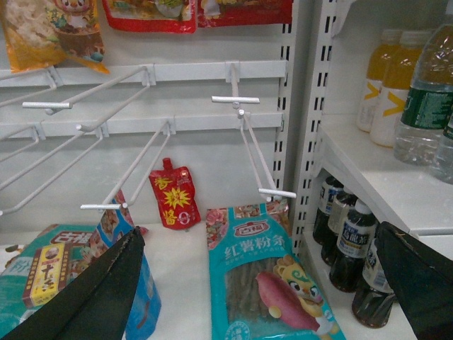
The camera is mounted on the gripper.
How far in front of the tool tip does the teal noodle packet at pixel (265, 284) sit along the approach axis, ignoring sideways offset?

24.8 cm

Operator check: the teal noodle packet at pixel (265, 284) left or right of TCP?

right

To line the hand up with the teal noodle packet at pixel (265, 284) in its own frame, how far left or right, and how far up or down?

5.0 cm to the right, 33.2 cm down

